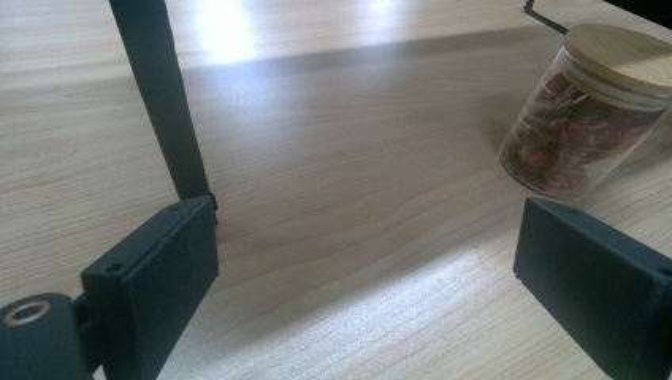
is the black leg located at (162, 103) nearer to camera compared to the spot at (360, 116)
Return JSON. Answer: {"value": true}
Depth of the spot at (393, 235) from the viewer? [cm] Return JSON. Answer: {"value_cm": 17.4}
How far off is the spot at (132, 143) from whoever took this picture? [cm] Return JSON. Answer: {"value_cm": 19.8}
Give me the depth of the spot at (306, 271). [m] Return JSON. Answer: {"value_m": 0.153}
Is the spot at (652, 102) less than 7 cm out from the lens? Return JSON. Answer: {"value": false}
